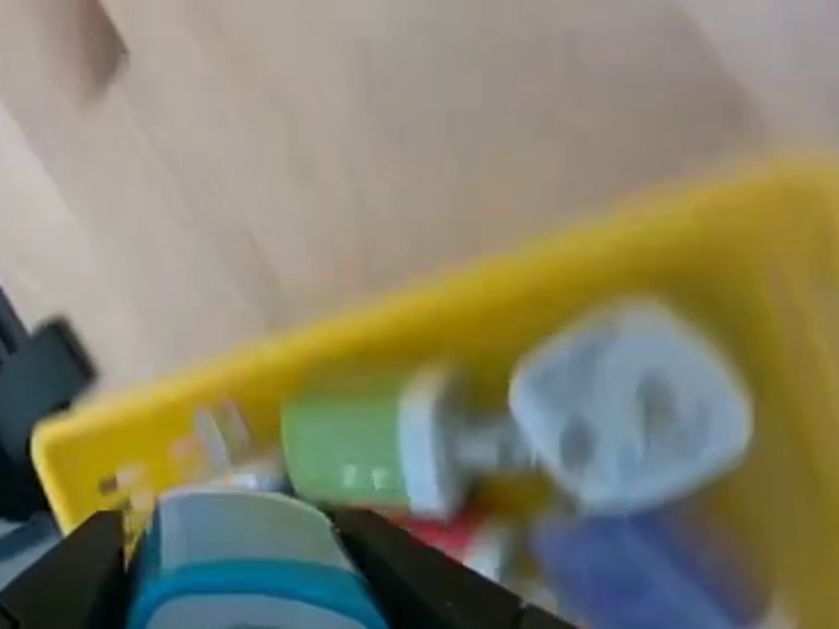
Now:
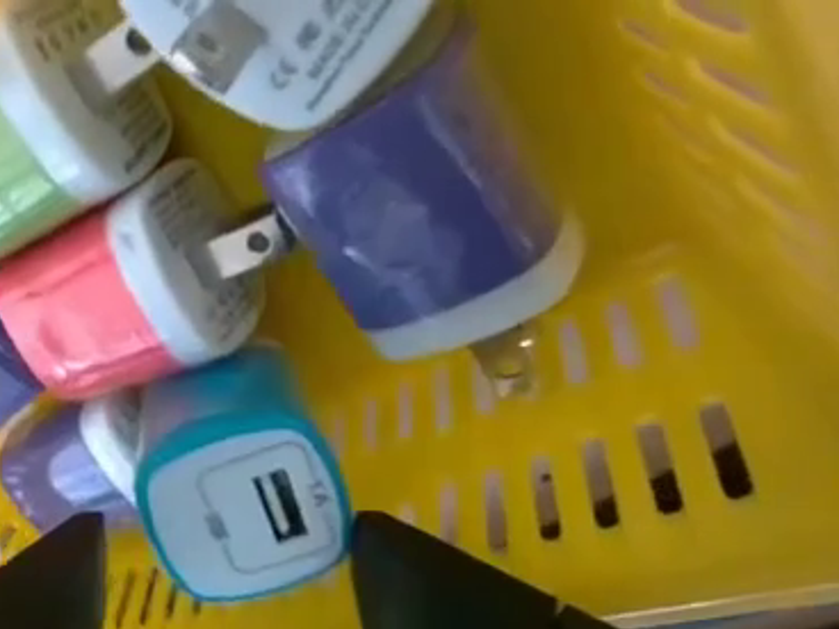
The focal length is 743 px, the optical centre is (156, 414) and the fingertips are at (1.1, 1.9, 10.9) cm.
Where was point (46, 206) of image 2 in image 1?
[394, 493]
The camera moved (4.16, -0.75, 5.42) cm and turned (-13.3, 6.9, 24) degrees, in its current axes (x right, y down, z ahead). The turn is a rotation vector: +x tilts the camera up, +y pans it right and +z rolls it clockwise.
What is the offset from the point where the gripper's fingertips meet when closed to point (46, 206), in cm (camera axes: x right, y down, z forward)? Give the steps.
Same point in image 1: (394, 493)
Lens distortion: small
Without the rotation = (394, 493) rotated by (13.3, -6.9, -24) degrees = (279, 241)
Disparity in x = 279 - 46 = 233 px
Pixels from centre = 279 - 156 = 123 px
Depth = (focal length * move right - pixels from centre * move ahead) / disparity = (743 * 4.16 - 123 * 5.42) / 233 = (3090.88 - 666.66) / 233 = 2424.22 / 233 = 10.4 cm
Right of the camera = (x - centre x) * depth / focal length = (46 - 156) * 10.4 / 743 = -1.5 cm
Down from the camera = (y - centre y) * depth / focal length = (206 - 414) * 10.4 / 743 = -2.9 cm
Offset = (right, down, depth) - fingertips = (-1.5, -2.9, 10.4) - (1.1, 1.9, 10.9) = (-2.6, -4.8, -0.5) cm
Between the fingers? no
